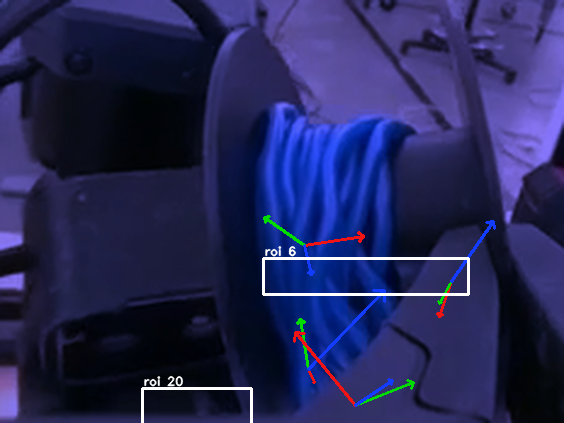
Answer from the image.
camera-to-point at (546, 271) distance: 8.3 cm
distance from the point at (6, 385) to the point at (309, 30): 365.2 cm
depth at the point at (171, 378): 19.9 cm
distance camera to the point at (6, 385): 65.6 cm
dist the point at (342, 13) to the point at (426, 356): 458.5 cm
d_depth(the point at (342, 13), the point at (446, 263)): 440.1 cm
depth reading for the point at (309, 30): 412.2 cm
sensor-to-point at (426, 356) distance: 6.7 cm
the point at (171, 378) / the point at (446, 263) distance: 12.5 cm
